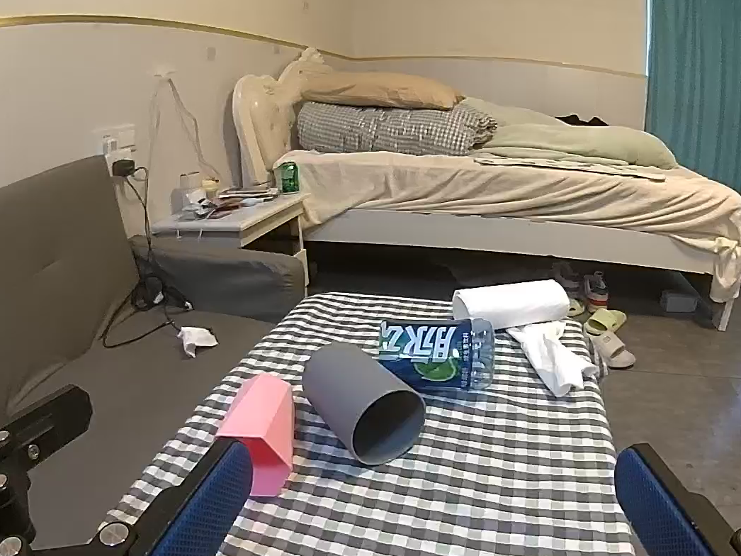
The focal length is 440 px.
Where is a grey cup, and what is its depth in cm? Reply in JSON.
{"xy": [363, 401], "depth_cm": 31.7}
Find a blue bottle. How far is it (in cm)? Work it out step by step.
Pixel: (426, 353)
Edge pixels: (435, 321), (436, 390)
Size in the image = √((436 - 435)² + (390 - 321)²) = 69 px
Real size ≈ 6.7 cm
Depth = focal length · real size / size in the image = 440 · 6.7 / 69 = 42.7 cm
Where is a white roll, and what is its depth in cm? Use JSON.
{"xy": [528, 302], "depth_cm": 53.5}
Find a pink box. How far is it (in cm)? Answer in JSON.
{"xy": [260, 417], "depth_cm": 30.3}
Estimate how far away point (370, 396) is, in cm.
31.9
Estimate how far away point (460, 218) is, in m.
1.627
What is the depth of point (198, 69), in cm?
129.5
